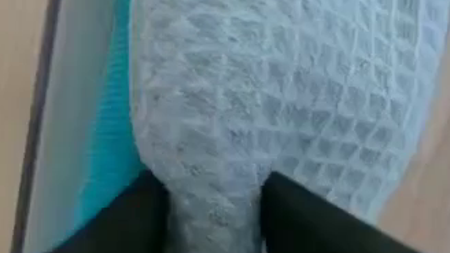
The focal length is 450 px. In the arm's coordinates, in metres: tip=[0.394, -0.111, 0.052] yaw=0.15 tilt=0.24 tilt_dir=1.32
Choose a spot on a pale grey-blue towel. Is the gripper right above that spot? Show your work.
Pale grey-blue towel: pixel (211, 227)
Going straight down, the gripper lands at: (206, 199)
Error right in the image ≈ -0.002 m
Error up in the image ≈ -0.001 m
Image right, in the arm's axes = (cos(yaw), sin(yaw)) = (cos(0.15), sin(0.15)) = (0.989, 0.149)
Image up, in the arm's axes = (-sin(yaw), cos(yaw)) = (-0.149, 0.989)
Move = error right × image right + error up × image up = -0.002 × (0.989, 0.149) + (-0.001) × (-0.149, 0.989) = (-0.002, -0.001) m
Goal = tip + move = (0.394, -0.111) + (-0.002, -0.001) = (0.392, -0.112) m
Length of the move = √((-0.002)² + (-0.001)²) = 0.002 m
Lined up (within 0.02 m)? 0.002 < 0.02, so yes
